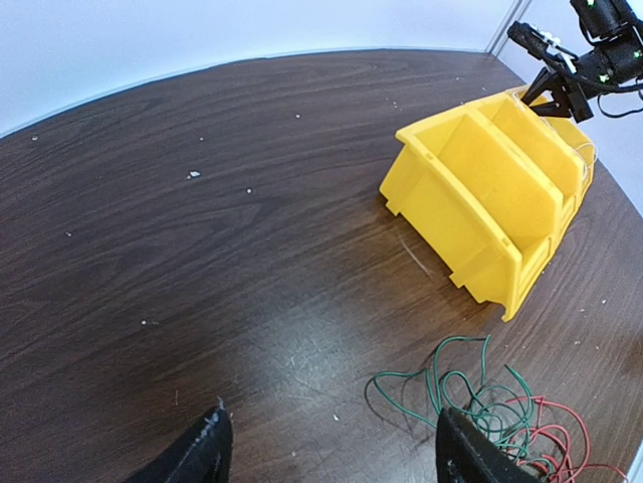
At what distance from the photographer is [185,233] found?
25.8 centimetres

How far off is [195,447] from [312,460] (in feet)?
0.532

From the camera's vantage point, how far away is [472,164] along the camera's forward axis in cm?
33.2

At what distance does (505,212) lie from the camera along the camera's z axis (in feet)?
1.074

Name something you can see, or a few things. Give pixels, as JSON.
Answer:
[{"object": "green cable", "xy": [472, 395]}]

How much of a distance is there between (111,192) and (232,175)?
0.116 m

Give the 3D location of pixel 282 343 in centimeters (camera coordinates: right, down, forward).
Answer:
(-3.4, 6.6, 23.5)

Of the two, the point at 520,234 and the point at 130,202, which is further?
the point at 520,234

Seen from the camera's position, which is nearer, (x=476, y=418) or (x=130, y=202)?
(x=476, y=418)

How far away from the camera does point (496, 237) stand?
0.230 m

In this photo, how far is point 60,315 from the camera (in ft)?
0.650

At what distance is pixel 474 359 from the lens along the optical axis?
0.263 m

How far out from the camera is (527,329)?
0.291 metres

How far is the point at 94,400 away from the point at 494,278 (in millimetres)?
316

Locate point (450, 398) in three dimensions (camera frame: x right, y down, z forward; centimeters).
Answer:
(9.6, 11.7, 24.1)

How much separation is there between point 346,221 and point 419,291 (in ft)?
0.291

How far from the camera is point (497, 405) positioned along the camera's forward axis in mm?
246

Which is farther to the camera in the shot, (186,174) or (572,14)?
(572,14)
